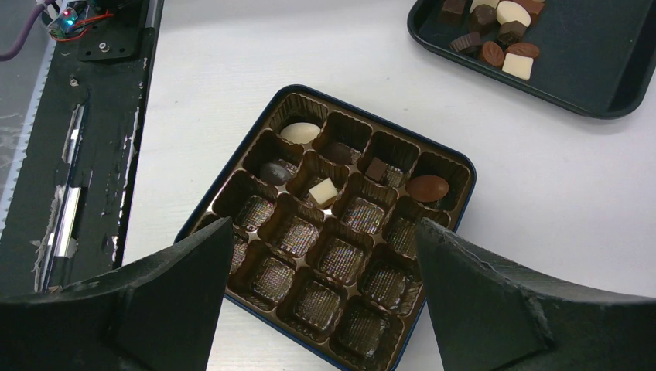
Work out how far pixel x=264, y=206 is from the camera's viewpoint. 31.2 centimeters
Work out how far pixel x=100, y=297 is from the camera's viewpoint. 6.4 centimeters
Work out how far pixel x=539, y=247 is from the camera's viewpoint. 29.2 centimeters
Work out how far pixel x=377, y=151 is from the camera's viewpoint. 30.3 centimeters
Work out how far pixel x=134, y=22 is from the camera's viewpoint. 39.9 centimeters
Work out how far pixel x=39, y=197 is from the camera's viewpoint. 33.1 centimeters
